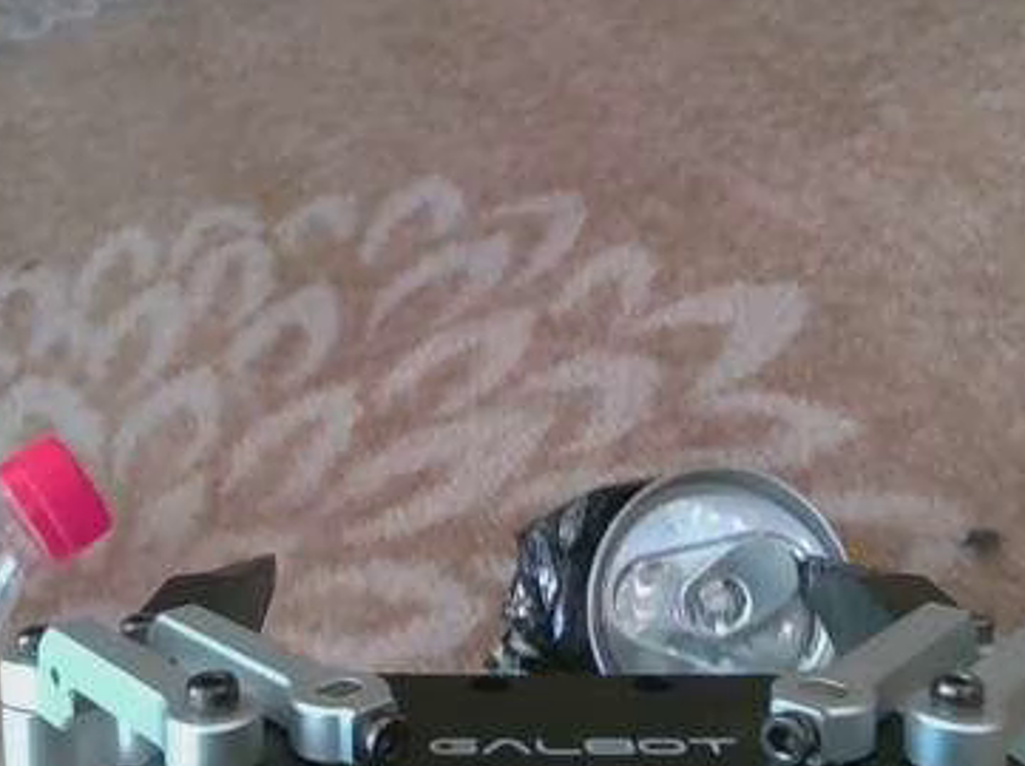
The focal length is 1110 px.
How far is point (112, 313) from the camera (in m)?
0.418
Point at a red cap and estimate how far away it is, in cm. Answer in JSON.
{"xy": [52, 497], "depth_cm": 28.4}
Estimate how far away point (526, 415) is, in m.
0.328
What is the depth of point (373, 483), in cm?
32.0
